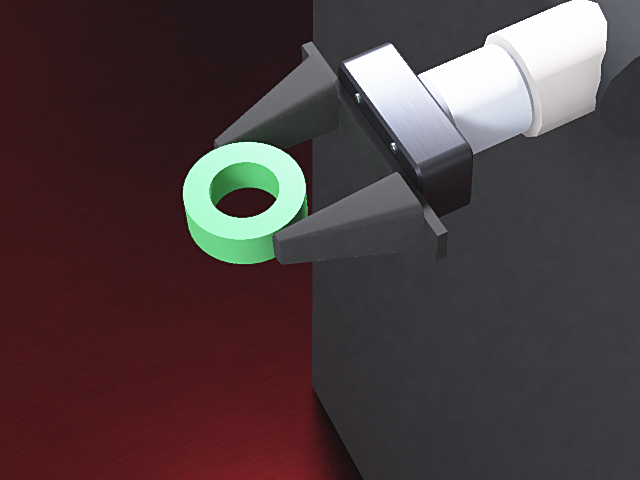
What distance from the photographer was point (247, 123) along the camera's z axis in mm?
756

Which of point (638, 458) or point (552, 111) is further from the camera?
point (638, 458)

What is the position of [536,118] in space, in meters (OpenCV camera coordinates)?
(0.102, -0.057, 0.767)

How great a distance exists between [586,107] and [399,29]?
502mm

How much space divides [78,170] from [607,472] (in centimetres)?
114.0

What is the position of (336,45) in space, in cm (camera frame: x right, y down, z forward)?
(1.4, -16.9, 141.8)

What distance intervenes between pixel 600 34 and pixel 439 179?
0.108 meters

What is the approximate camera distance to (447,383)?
146.8 centimetres

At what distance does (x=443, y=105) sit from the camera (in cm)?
74.7

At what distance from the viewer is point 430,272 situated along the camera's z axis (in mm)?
1401

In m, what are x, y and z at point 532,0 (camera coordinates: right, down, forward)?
(0.133, -0.150, 1.023)

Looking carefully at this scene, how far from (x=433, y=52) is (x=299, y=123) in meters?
0.463

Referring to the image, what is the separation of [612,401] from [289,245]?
18.82 inches

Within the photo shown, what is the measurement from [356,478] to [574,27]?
3.935 feet

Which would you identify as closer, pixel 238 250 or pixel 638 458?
pixel 238 250

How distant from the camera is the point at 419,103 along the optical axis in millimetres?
745

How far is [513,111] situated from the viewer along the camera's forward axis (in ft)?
2.481

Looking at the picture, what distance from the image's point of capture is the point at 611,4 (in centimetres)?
76.5

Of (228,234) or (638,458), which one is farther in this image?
(638,458)

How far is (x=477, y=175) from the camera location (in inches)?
47.93

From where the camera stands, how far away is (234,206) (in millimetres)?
2129
